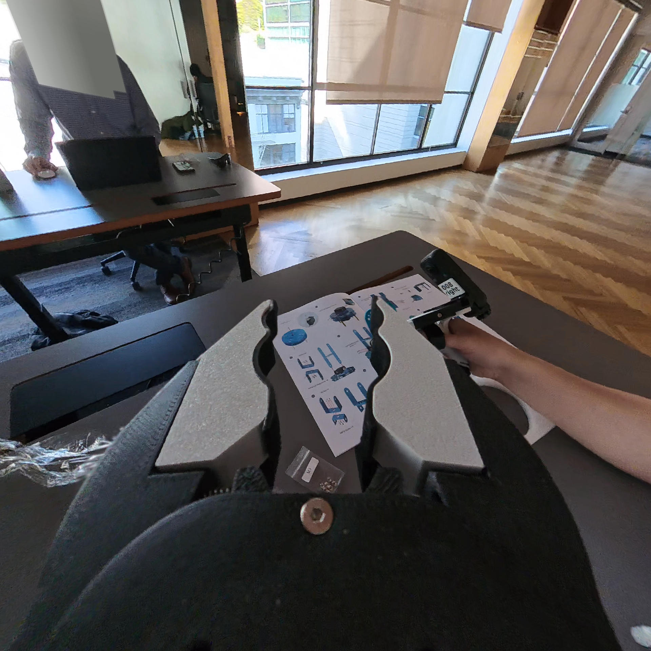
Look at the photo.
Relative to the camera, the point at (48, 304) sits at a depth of 200.7cm.
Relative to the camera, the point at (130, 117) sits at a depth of 140.2cm.
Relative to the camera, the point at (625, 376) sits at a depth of 49.5cm.
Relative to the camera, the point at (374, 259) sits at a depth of 73.7cm.
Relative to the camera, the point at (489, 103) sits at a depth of 487.5cm.
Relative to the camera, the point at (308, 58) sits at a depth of 306.0cm.
